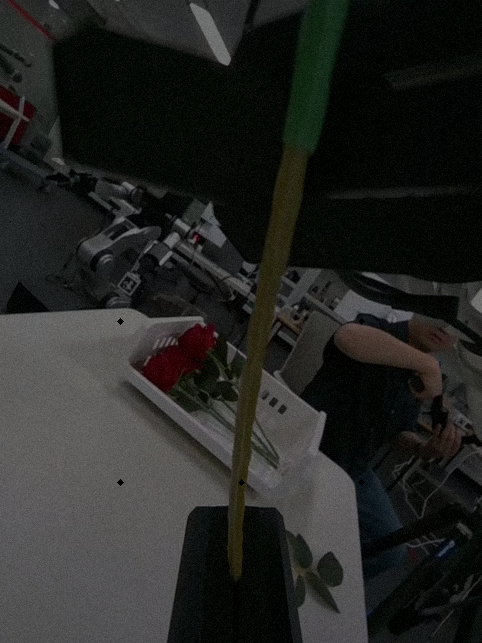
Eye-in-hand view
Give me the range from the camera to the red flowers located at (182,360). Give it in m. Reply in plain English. The red flowers located at (182,360) sits about 0.750 meters away.
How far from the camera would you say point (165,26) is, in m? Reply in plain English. The camera is 5.357 meters from point (165,26).
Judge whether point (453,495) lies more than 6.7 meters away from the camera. No
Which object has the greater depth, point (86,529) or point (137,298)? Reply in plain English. Point (137,298) is further away.
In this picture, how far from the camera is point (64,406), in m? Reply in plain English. Estimated at 0.552 meters.
